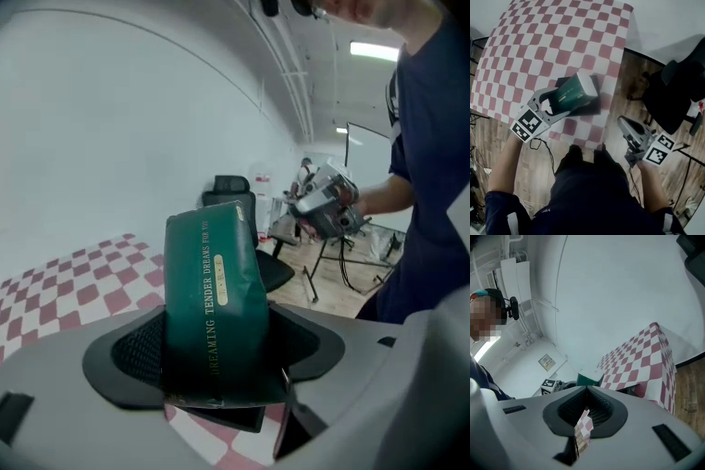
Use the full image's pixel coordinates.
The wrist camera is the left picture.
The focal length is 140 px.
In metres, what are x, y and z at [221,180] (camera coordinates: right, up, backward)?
(-0.108, 0.472, -1.142)

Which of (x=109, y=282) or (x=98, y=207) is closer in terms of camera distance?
(x=109, y=282)

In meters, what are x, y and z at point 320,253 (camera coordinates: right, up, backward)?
(0.854, -0.185, -1.296)

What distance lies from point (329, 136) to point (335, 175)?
16.361 ft

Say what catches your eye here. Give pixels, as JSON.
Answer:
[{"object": "packet", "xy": [213, 295]}]

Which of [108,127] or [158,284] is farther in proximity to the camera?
[108,127]

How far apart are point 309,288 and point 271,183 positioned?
134.8 centimetres

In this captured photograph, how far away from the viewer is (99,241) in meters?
0.528

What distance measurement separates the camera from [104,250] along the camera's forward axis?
0.479m

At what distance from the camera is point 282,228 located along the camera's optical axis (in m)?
3.003

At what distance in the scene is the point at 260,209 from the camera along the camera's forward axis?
1.740 m

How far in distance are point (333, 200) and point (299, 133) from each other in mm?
5019

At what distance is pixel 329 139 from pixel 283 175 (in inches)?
95.90

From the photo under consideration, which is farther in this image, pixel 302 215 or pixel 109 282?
pixel 109 282

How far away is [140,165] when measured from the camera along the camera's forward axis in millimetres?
636

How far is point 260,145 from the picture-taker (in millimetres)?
1824

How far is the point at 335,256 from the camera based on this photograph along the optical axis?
2080 millimetres

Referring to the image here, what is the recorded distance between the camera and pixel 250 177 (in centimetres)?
170.3
